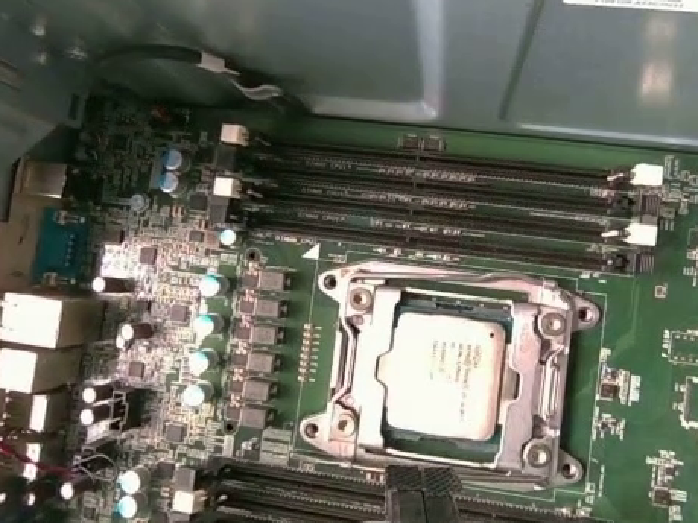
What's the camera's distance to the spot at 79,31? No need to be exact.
Roughly 18 centimeters.
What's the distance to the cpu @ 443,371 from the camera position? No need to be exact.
Its depth is about 21 centimeters.
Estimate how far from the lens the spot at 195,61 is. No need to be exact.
The depth is 19 centimeters.
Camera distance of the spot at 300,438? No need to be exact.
About 23 centimeters from the camera.
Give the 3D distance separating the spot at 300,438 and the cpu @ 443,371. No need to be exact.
I'd say 6 centimeters.
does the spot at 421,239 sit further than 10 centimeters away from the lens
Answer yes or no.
yes
